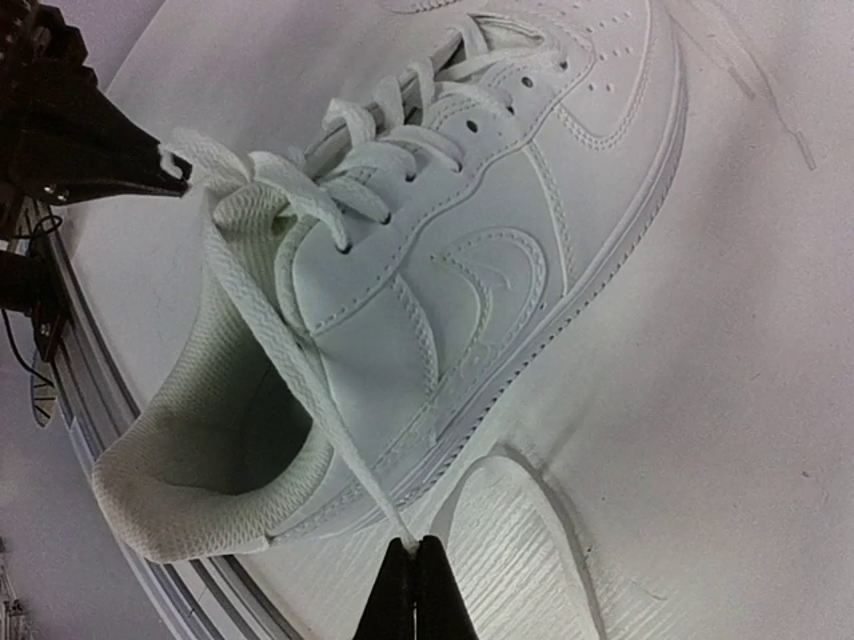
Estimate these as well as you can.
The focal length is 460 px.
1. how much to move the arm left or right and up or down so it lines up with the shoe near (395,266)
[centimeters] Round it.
1 left, then 5 up
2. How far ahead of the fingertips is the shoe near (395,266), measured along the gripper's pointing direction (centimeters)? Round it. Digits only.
4
